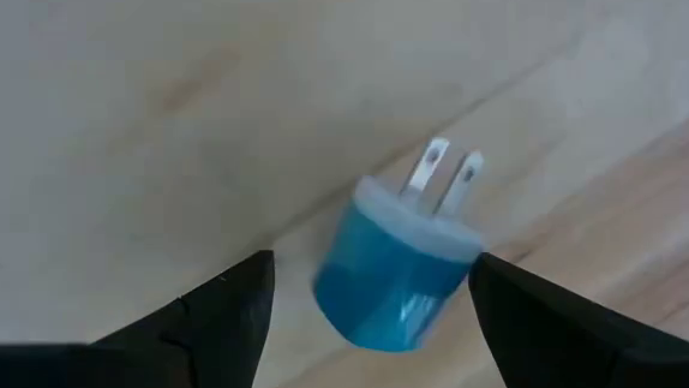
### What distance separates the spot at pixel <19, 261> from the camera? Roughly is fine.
around 10 centimeters

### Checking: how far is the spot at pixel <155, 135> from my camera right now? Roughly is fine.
around 9 centimeters

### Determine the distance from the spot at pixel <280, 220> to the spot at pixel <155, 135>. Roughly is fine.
around 4 centimeters

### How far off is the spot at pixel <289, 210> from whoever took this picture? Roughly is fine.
around 11 centimeters

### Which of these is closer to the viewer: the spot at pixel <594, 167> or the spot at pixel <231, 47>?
the spot at pixel <231, 47>

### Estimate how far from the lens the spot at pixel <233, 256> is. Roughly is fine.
around 11 centimeters

